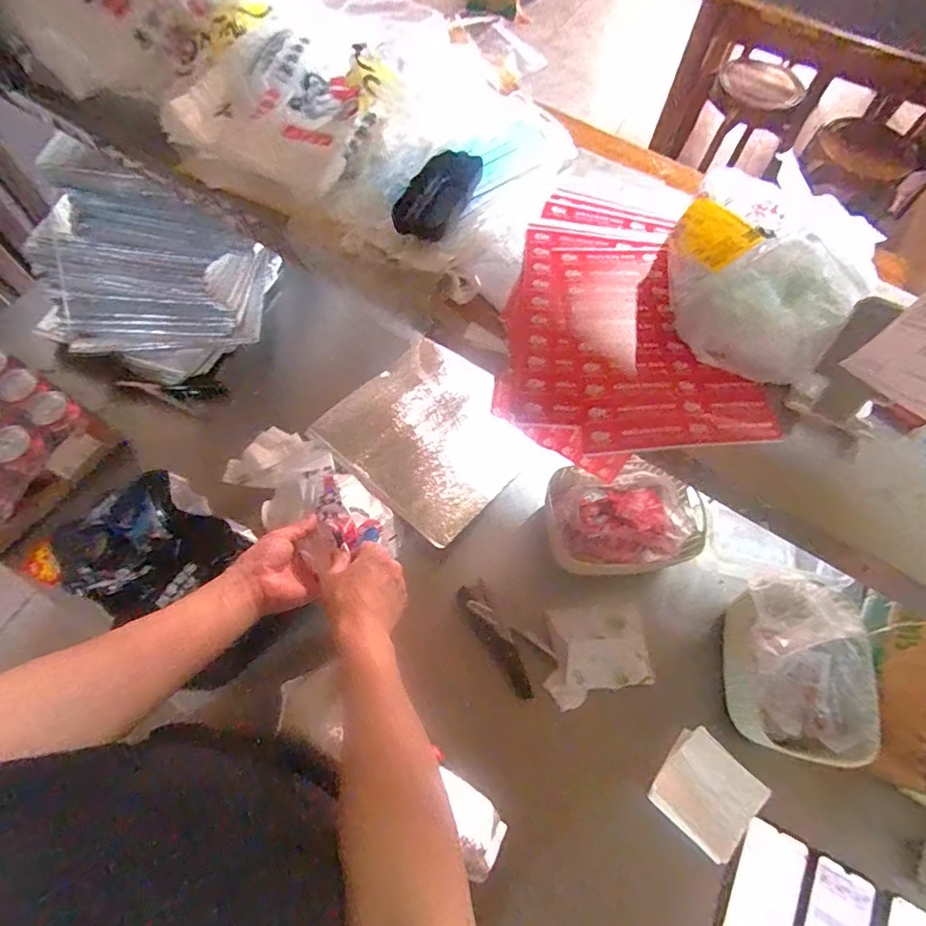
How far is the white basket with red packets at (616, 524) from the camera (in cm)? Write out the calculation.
Endpoints: (547, 519), (707, 520)
Physical size ≈ 23.2 cm
Size in the image = sqrt((707 - 547)^2 + (520 - 519)^2) = 160 px
Focal length ≈ 530 px
Depth = focal length * physical size / size in the image = 530 * 23.2 / 160 = 76.8 cm
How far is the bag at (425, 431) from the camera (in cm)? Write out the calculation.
Endpoints: (369, 379), (486, 508)
Physical size ≈ 28.4 cm
Size in the image = sqrt((486 - 369)^2 + (508 - 379)^2) = 174 px
Depth = focal length * physical size / size in the image = 530 * 28.4 / 174 = 86.5 cm
